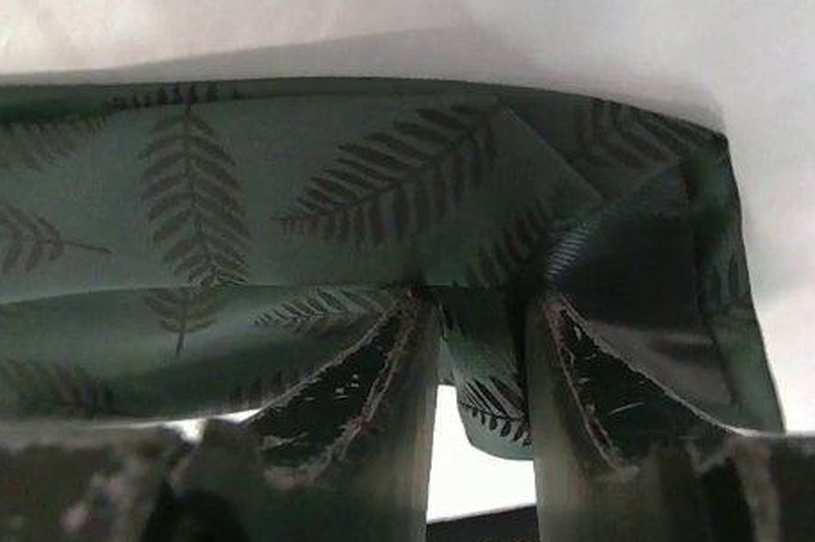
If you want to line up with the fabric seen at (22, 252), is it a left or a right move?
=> left
